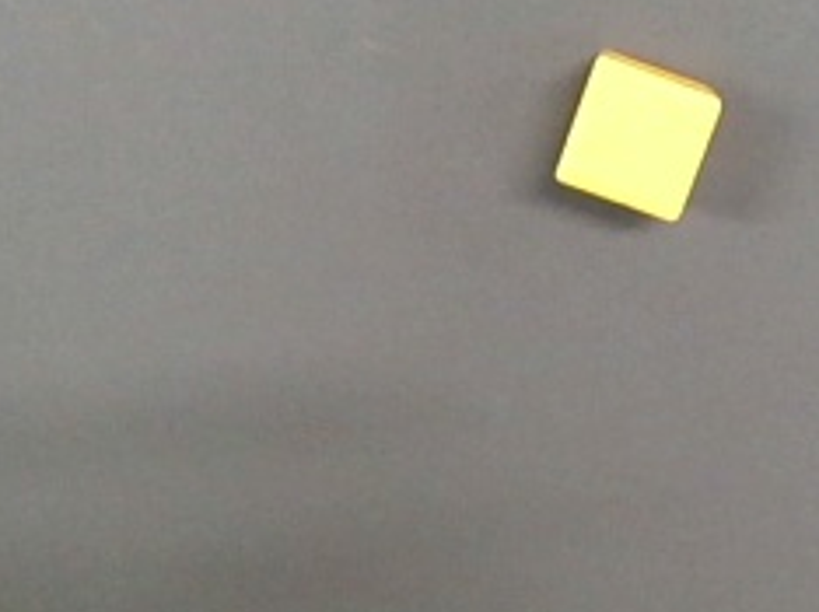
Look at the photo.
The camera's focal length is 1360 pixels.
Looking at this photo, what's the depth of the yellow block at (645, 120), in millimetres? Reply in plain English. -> The yellow block at (645, 120) has a depth from the camera of 508 millimetres.
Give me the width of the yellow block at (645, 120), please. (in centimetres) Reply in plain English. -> A gripper closing on the yellow block at (645, 120) needs an opening of about 4.9 centimetres.
